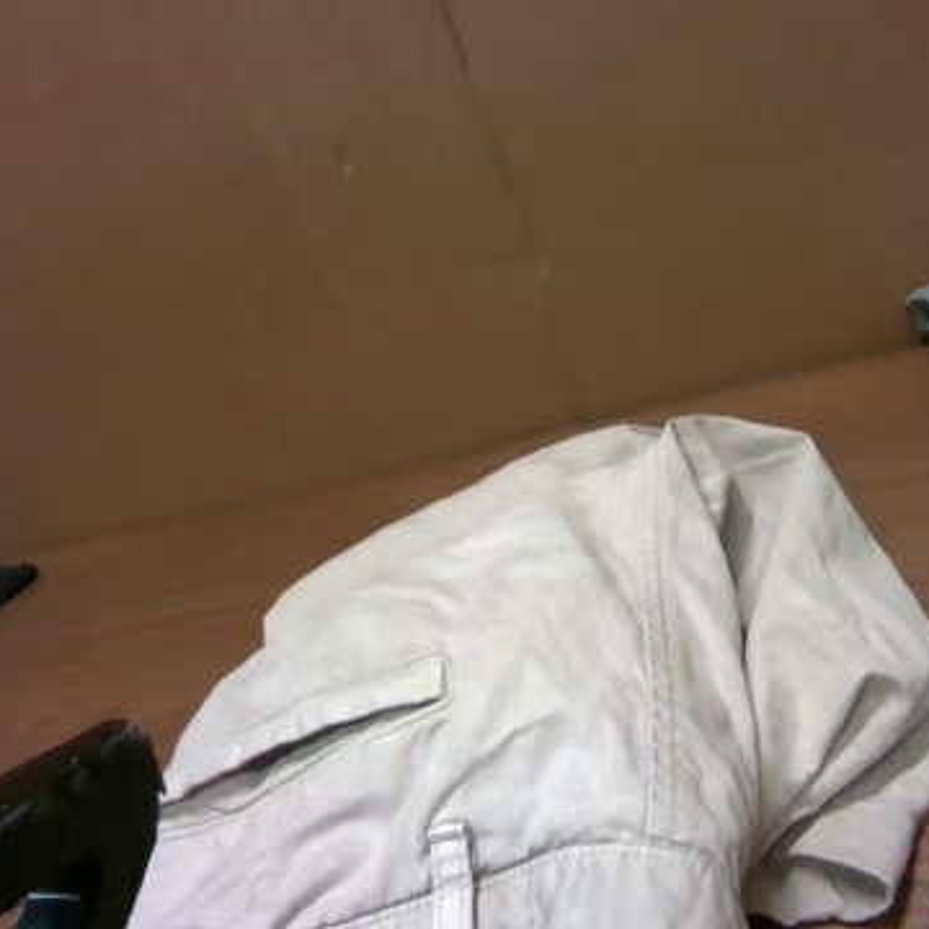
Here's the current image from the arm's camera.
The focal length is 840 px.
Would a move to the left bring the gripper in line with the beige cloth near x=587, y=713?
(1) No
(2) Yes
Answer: 1
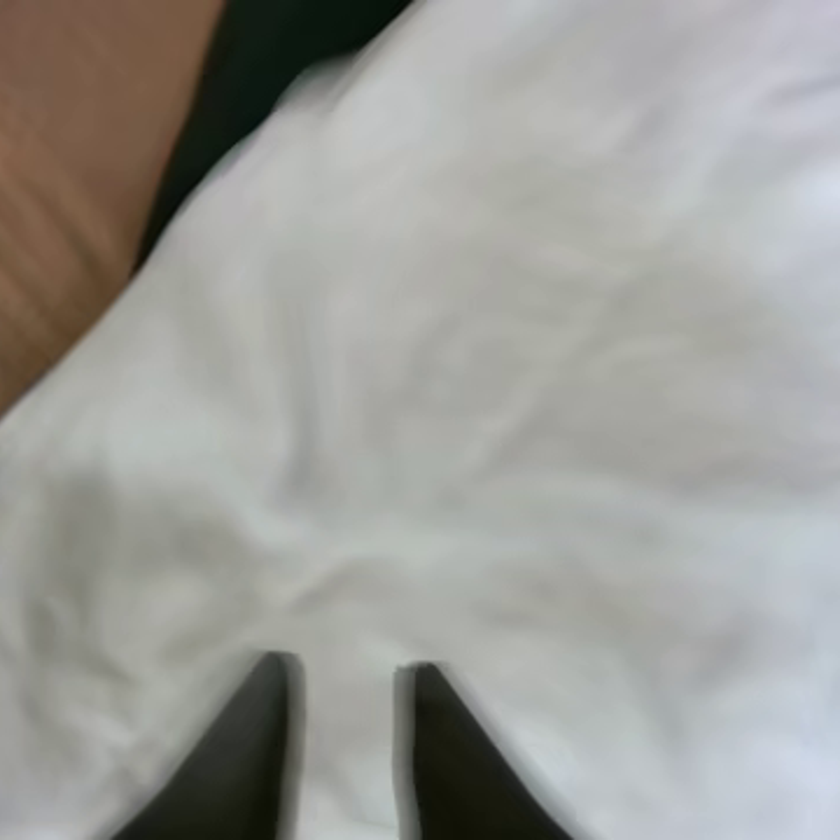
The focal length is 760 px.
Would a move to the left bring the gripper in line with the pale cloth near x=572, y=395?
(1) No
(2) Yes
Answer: 1
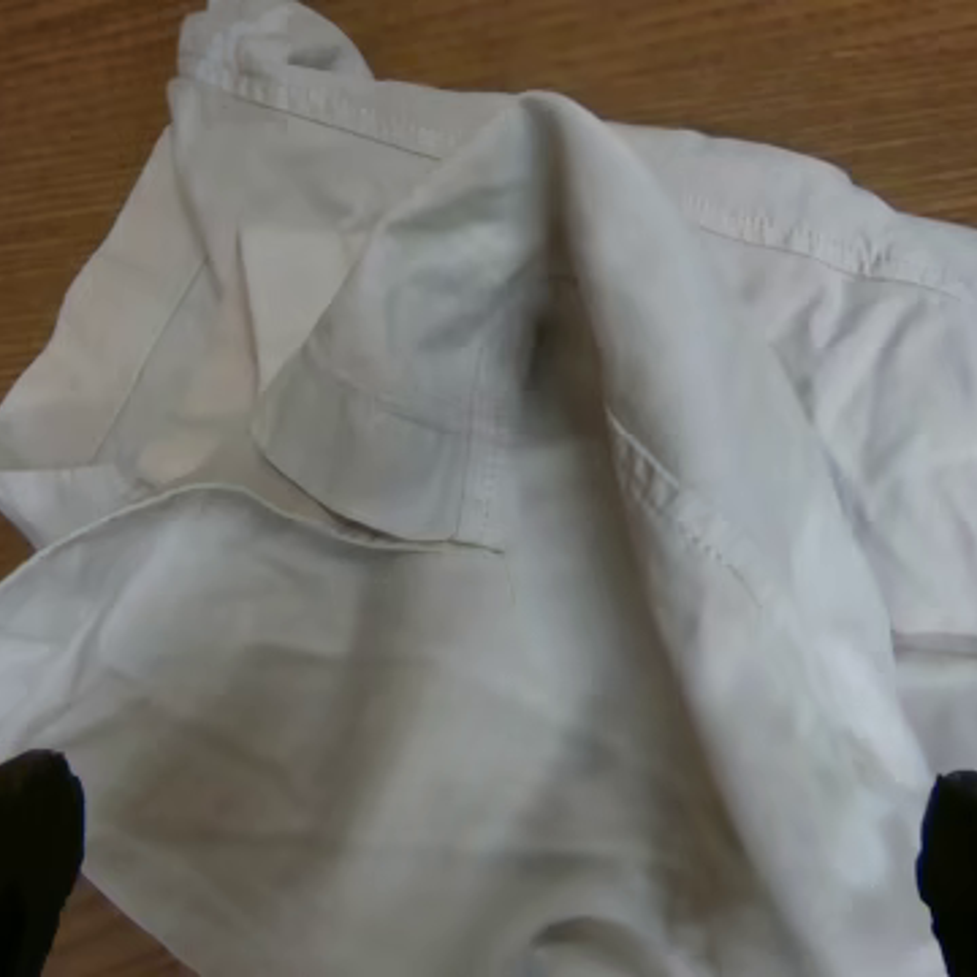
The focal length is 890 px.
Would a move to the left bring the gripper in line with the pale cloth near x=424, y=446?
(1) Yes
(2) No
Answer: 1
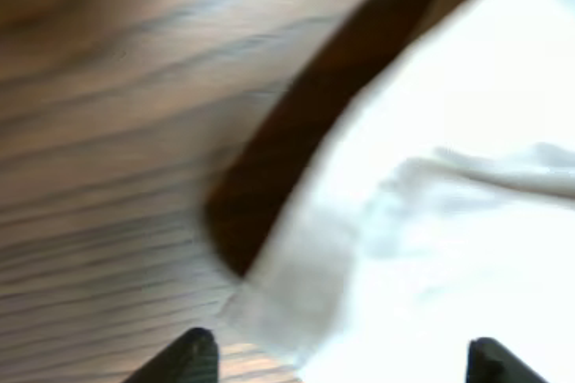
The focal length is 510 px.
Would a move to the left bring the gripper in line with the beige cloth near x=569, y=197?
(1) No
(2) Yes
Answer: 1
